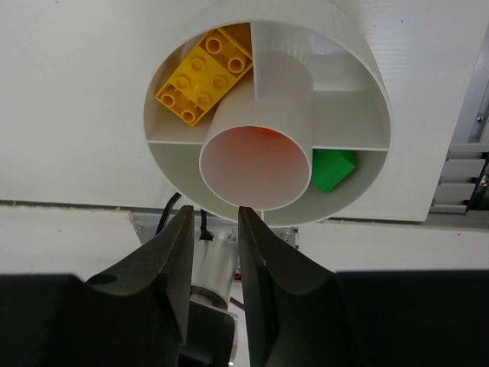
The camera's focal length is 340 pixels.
### How close are the fingertips to the yellow lego seen at (202,74), distance-wise? Give it in mm. A rough figure will do.
92

### Is the green lego seen at (333,170) right of the gripper or left of it?
right

### To get my fingers lined up with the metal rail, which way and how far do I move sideways? Give it in mm. A rough figure will do.
232 to the right

